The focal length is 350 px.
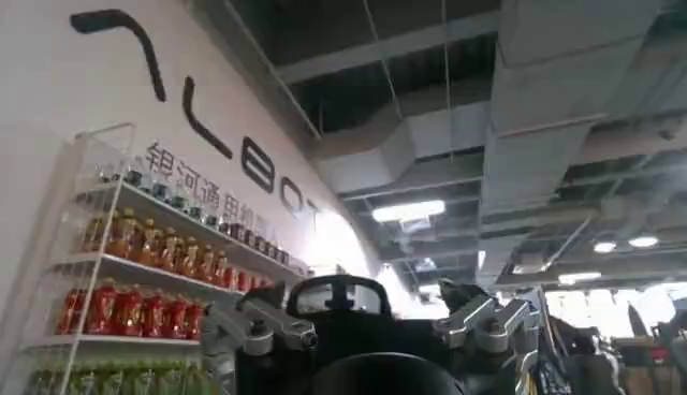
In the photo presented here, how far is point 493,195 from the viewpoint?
3437 mm

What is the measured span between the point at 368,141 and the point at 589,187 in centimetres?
236.6

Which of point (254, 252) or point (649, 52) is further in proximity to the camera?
point (649, 52)

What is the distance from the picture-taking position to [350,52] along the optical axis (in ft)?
7.443

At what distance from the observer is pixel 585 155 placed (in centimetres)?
279.0

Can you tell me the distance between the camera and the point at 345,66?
93.23 inches

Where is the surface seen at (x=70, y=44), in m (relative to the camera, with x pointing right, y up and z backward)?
(-0.818, 0.472, -1.074)

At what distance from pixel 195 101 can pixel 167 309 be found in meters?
0.962

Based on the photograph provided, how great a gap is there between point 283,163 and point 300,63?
2.252 feet

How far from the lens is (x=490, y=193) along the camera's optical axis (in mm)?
3424

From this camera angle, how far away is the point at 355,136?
113.40 inches

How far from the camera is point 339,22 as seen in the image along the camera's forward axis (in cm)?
230.0

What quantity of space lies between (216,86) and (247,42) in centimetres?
62.0

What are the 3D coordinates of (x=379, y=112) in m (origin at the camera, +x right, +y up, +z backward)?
(0.397, 0.709, -2.951)

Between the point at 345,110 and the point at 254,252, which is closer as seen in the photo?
the point at 254,252

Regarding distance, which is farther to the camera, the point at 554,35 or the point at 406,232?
the point at 406,232

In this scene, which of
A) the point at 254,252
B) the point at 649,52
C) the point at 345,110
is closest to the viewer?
the point at 254,252

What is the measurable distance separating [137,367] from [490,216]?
11.880 ft

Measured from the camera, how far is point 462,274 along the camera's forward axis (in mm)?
4288

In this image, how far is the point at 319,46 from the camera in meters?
2.303

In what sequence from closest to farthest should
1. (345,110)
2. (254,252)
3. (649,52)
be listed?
(254,252), (649,52), (345,110)

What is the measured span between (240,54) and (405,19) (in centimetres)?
105.0

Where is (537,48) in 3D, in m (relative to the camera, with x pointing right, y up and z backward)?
(1.180, 0.847, -1.986)
